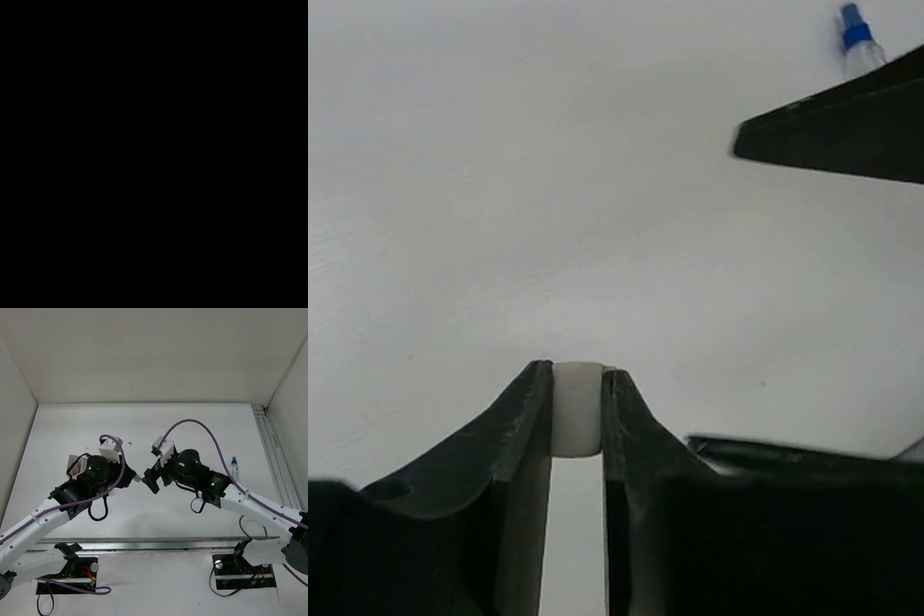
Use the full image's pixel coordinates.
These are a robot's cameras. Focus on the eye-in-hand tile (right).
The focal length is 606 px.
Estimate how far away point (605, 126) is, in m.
0.406
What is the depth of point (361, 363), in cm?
32.0
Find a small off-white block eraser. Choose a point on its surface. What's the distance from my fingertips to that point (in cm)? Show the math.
Where the fingertips would meet: at (575, 378), depth ≈ 14.9 cm
Small off-white block eraser: at (577, 410), depth ≈ 14.6 cm
Ahead = object depth − fingertip depth = 14.6 − 14.9 = -0.3 cm
Right of the fingertips ≈ 0.1 cm
Down from the fingertips ≈ 0.7 cm
Straight-line distance = √(ahead² + right² + down²) = √((-0.3)² + 0.1² + 0.7²) = 0.8 cm
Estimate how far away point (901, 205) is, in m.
0.498
